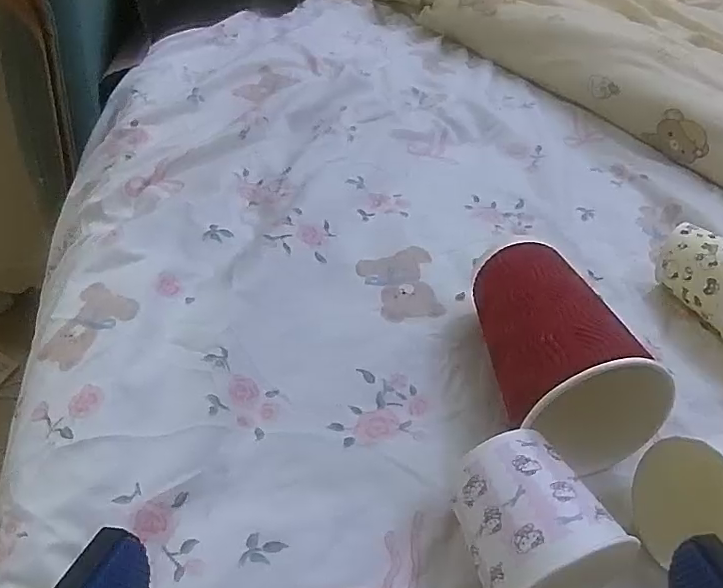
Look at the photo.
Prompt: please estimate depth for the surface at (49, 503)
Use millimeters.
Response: Maybe 247 millimeters.

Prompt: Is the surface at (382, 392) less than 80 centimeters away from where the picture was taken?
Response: yes

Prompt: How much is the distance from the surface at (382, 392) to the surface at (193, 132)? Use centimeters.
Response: Somewhere around 29.0 centimeters.

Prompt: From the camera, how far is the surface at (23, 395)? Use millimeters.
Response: I'd say 308 millimeters.

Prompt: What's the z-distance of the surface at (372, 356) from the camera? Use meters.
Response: 0.352 meters or so.

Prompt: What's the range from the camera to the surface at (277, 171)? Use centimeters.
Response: Looks like 47.3 centimeters.

